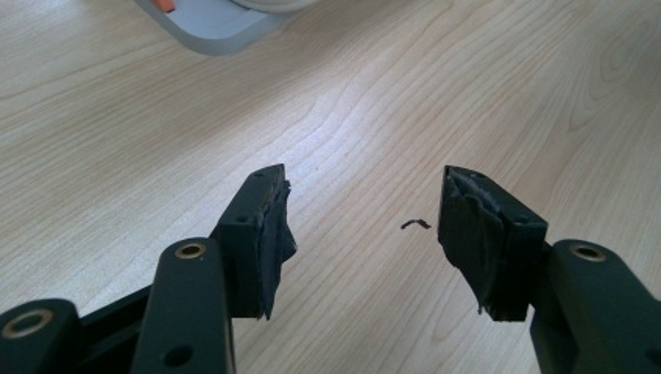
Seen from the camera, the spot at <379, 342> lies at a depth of 154 millimeters.
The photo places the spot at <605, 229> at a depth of 215 millimeters.
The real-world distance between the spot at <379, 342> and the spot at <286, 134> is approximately 113 millimeters.
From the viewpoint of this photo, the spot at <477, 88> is 234 millimeters away.
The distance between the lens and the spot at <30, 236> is 135 millimeters.
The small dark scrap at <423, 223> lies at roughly 183 millimeters from the camera.
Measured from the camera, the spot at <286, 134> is 182 millimeters away.
